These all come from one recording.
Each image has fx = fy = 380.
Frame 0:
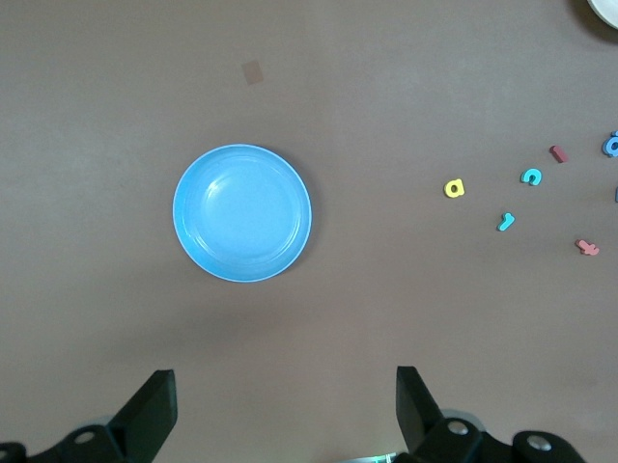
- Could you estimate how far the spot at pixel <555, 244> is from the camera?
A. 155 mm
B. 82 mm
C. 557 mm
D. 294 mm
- C
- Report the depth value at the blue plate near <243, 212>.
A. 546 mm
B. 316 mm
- A
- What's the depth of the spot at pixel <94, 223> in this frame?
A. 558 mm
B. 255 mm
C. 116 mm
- A
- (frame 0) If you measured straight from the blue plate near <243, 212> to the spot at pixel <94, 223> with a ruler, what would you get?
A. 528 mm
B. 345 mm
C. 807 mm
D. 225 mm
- D
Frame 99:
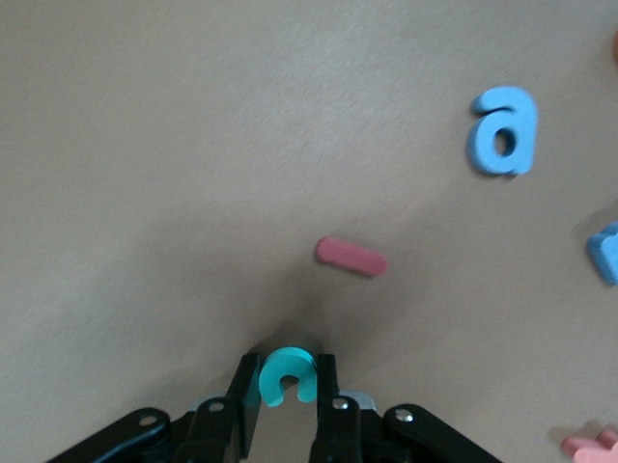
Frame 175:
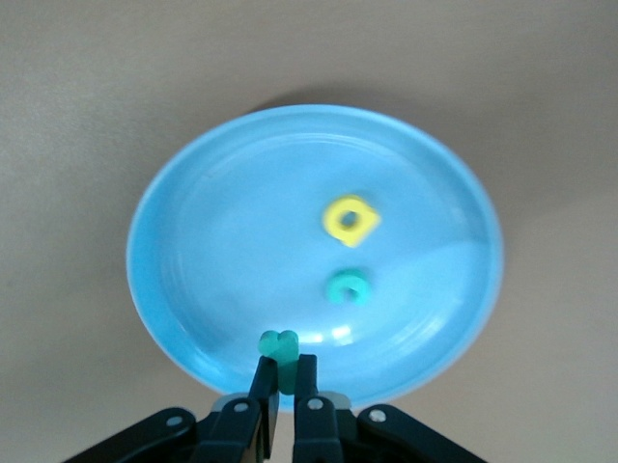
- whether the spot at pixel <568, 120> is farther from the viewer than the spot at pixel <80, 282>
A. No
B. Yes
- A
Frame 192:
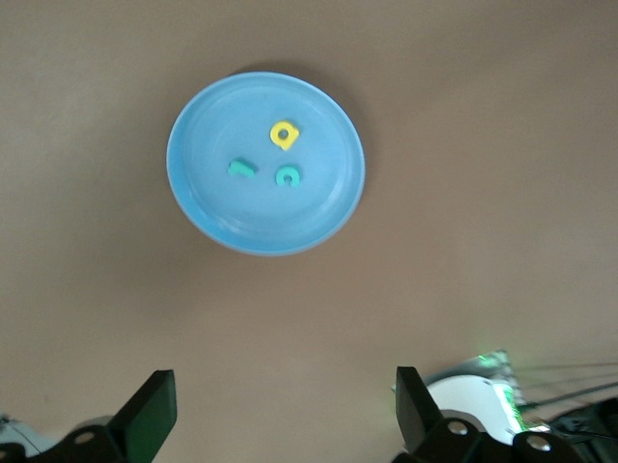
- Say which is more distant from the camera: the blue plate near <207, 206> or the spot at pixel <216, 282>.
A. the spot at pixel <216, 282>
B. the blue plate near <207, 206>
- A
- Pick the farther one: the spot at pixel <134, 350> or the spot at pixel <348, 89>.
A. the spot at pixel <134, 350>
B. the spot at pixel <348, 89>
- A
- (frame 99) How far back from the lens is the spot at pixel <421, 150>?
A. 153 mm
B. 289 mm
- A
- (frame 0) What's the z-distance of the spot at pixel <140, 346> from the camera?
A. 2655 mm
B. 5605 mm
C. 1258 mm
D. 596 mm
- D
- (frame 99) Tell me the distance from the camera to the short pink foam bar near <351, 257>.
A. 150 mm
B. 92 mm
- A
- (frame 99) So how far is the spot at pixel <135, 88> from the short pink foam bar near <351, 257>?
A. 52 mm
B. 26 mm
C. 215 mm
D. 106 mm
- D
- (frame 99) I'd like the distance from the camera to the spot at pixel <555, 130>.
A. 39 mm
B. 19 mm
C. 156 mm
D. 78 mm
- C
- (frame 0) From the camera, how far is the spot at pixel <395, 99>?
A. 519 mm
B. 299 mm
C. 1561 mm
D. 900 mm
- A
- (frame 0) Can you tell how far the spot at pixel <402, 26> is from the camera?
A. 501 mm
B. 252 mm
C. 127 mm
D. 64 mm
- A
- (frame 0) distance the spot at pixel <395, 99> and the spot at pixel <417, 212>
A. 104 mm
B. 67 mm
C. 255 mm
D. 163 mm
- D
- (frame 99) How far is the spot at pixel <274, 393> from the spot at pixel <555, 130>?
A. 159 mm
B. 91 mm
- A
